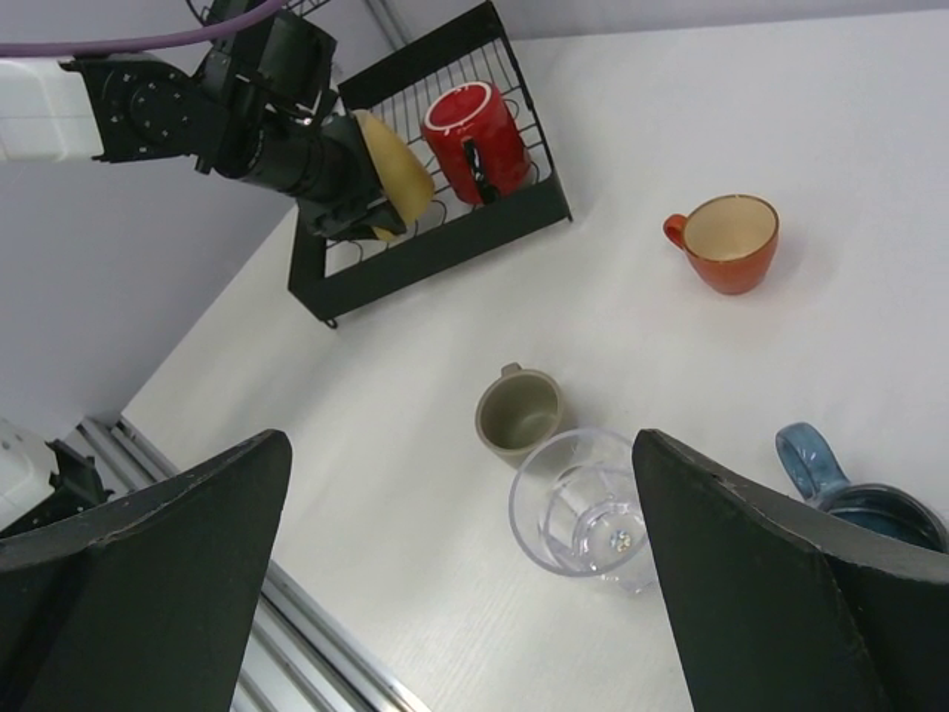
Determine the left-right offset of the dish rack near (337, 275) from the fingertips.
Left: 0.126 meters
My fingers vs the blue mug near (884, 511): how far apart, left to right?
Right: 0.192 meters
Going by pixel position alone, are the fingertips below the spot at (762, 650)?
Nope
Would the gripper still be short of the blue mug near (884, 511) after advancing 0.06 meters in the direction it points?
Nope
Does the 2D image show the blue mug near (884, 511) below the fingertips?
Yep
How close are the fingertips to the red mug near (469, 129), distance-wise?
0.444 meters
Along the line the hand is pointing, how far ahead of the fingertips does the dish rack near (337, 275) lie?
0.340 meters
